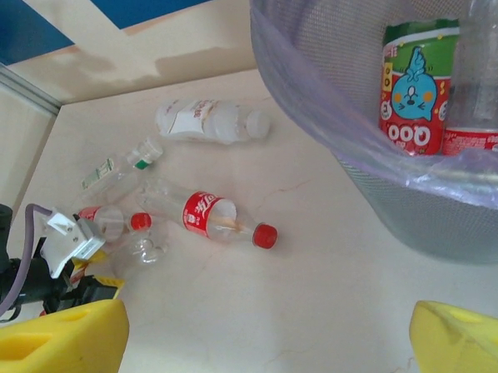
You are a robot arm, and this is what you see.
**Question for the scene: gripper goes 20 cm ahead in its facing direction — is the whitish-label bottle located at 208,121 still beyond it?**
Yes.

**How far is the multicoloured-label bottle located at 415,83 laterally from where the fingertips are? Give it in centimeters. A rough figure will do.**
Right 13 cm.

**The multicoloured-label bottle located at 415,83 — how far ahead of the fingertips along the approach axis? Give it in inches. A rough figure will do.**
9 in.

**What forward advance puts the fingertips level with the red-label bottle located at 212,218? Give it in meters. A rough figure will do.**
0.30 m.

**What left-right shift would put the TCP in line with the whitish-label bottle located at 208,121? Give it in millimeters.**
Left 90 mm.

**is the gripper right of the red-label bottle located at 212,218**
Yes.

